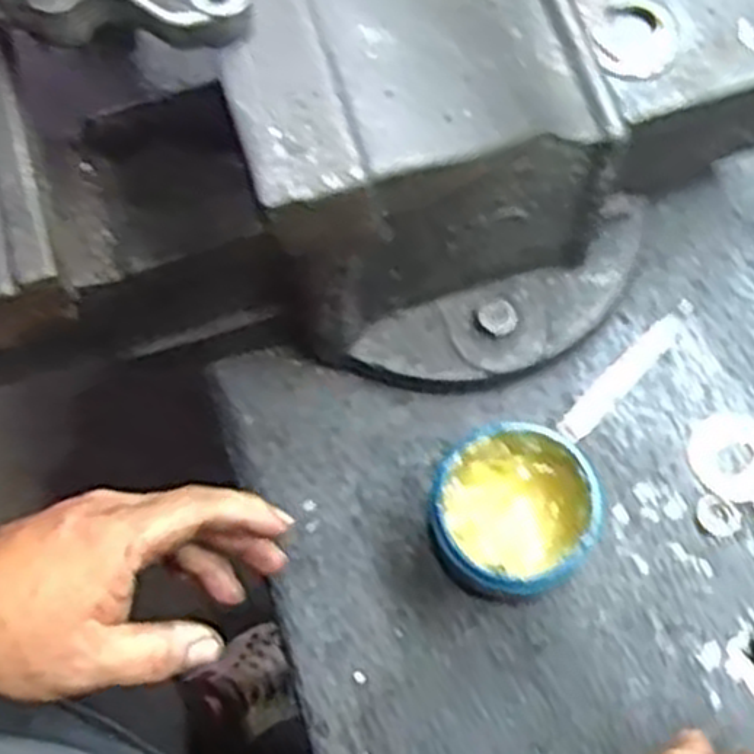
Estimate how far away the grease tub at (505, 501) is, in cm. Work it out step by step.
Endpoints: (516, 422), (516, 602)
Real size ≈ 10.3 cm
Size in the image = 602 − 422 = 180 px
Focal length ≈ 1100 px
Depth = focal length × real size / size in the image = 1100 × 10.3 / 180 = 62.9 cm
